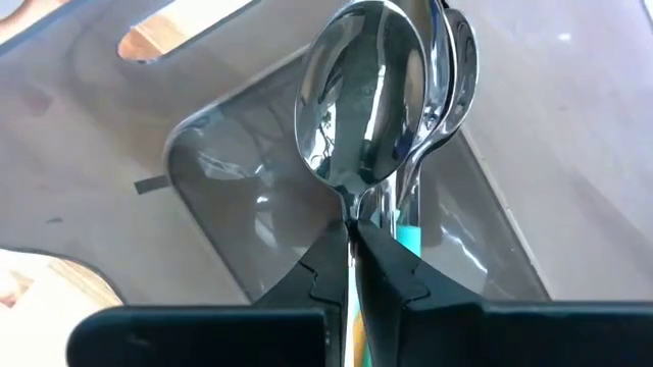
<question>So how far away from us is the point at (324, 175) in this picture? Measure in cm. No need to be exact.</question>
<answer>Roughly 10 cm from the viewpoint.</answer>
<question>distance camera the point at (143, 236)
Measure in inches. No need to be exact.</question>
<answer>Approximately 6 in.</answer>
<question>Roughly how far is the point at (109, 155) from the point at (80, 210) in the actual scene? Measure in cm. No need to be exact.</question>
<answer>It's about 3 cm.</answer>
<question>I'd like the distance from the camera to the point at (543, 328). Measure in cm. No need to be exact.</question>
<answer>That's 3 cm.</answer>
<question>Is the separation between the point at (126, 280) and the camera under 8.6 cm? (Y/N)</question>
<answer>N</answer>
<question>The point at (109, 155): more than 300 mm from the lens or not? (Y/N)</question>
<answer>N</answer>
